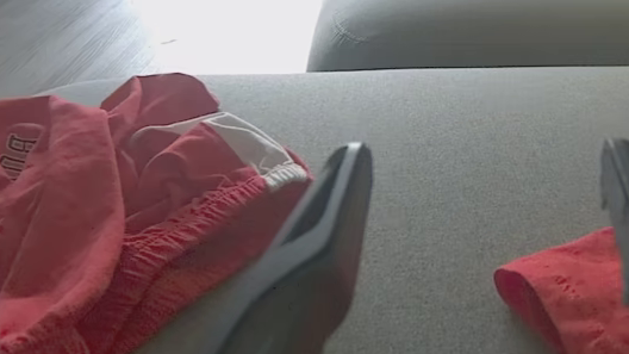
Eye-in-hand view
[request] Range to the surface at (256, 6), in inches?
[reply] 66 inches, roughly.
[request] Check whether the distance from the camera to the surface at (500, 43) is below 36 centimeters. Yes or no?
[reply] No
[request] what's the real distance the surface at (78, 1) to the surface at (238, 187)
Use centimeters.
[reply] I'd say 165 centimeters.
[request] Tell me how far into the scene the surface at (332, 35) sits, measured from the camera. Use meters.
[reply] About 0.69 meters from the camera.
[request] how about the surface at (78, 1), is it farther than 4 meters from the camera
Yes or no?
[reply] No
